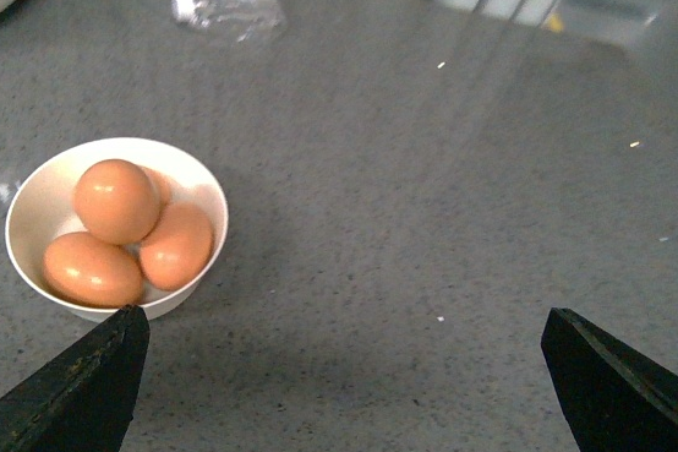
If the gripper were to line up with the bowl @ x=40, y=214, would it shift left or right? left
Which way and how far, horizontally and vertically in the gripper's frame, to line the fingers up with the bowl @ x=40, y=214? Left by 6.3 inches, then down by 3.0 inches.
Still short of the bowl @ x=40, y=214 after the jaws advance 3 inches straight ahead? Yep.
